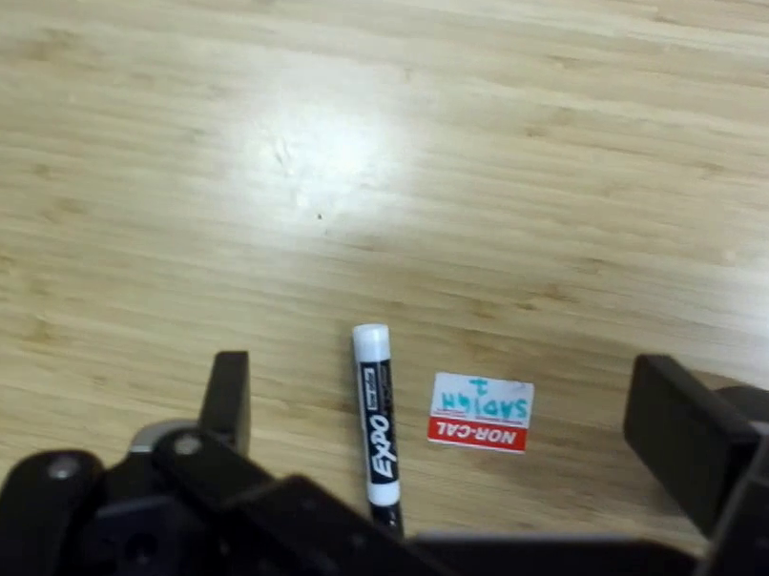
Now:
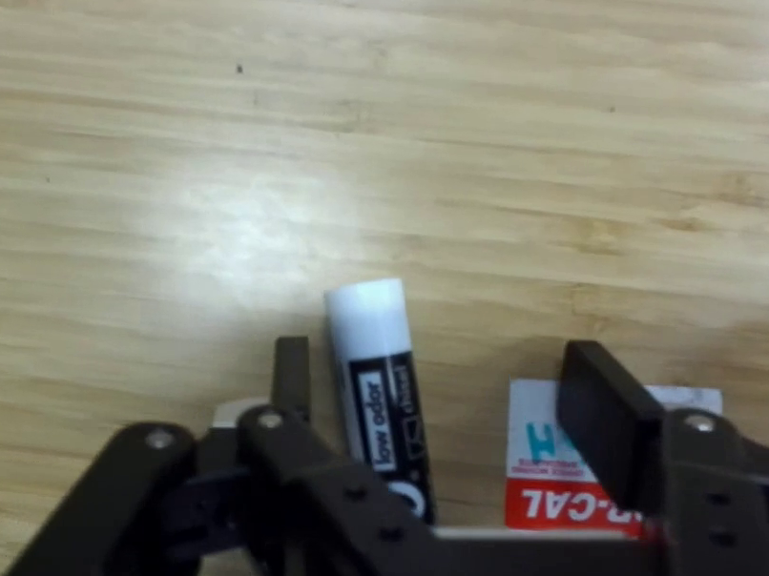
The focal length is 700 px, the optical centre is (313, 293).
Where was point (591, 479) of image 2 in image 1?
[470, 419]
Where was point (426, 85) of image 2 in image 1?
[409, 231]
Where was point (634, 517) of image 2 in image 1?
[487, 437]
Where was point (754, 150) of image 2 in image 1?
[563, 274]
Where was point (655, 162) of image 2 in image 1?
[515, 276]
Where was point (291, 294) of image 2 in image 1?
[338, 324]
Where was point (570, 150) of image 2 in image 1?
[475, 267]
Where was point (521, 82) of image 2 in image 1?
[455, 233]
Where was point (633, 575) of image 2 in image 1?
on the gripper
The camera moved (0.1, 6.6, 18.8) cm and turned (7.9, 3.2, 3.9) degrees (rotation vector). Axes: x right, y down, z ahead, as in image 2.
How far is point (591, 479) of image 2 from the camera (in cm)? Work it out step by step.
Same point in image 1: (470, 419)
Lens distortion: small
Without the rotation = (470, 419) rotated by (-7.9, -3.2, -3.9) degrees = (446, 510)
Disparity in x = 446 - 591 = -145 px
Pixels from centre = 446 - 313 = 133 px
Depth = (focal length * move right - pixels from centre * move ahead) / disparity = (700 * 0.1 - 133 * 18.8) / (-145) = (70 - 2500.4) / (-145) = -2430.4 / (-145) = 16.8 cm
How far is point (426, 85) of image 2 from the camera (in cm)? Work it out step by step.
Same point in image 1: (409, 231)
Lens distortion: small
Without the rotation = (409, 231) rotated by (-7.9, -3.2, -3.9) degrees = (368, 323)
Disparity in y = 323 - 85 = 238 px
Pixels from centre = 323 - 293 = 30 px
Depth = (focal length * move down - pixels from centre * move ahead) / disparity = (700 * 6.6 - 30 * 18.8) / 238 = (4620 - 564) / 238 = 4056 / 238 = 17.0 cm
